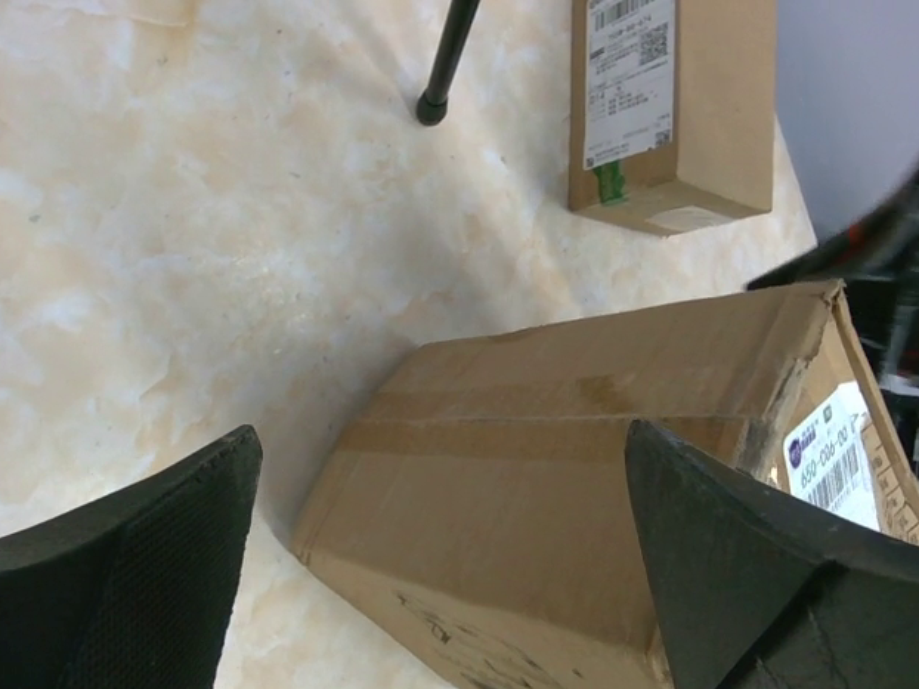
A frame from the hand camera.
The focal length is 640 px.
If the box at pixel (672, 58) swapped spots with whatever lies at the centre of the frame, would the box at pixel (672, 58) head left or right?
left

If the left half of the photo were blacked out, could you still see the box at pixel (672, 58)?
yes

